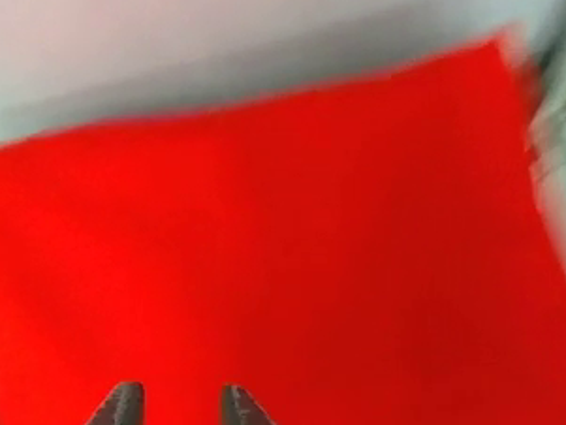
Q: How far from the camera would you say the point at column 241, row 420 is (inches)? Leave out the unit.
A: 4.8
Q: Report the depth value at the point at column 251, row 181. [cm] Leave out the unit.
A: 33.1
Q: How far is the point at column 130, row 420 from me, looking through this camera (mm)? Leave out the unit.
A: 124
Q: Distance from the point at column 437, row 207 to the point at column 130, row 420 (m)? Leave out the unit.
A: 0.214
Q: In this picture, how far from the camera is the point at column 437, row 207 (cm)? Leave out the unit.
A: 31.5
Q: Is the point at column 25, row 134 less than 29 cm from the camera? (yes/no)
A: No.
